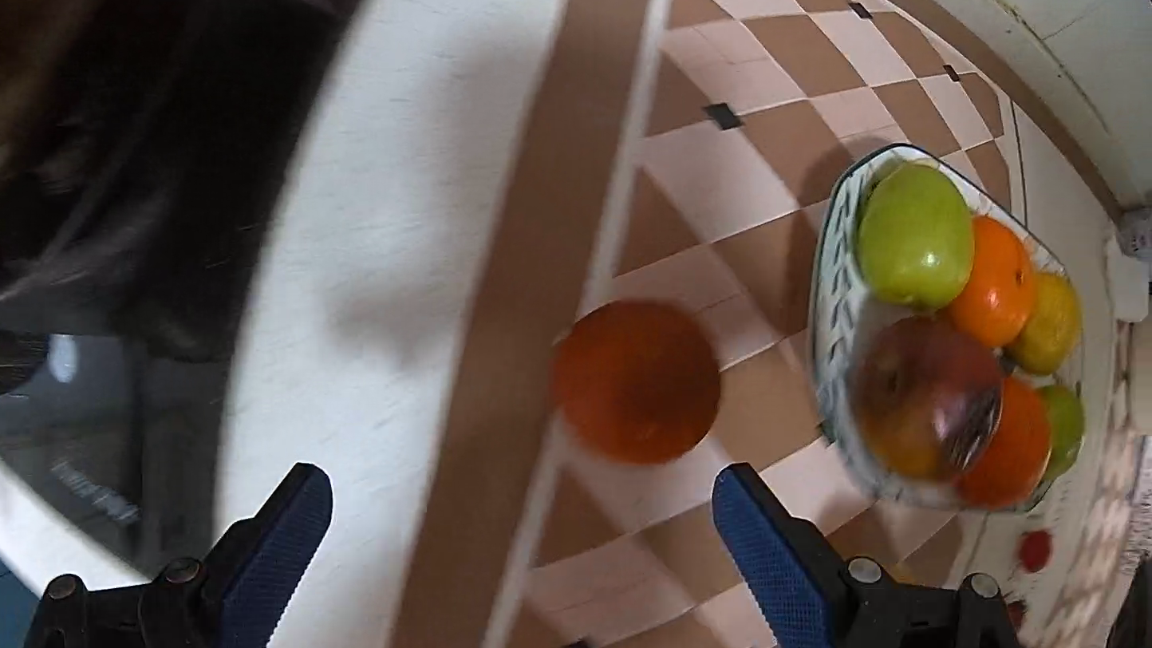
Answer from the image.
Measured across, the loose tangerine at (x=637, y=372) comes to 5.2 centimetres.
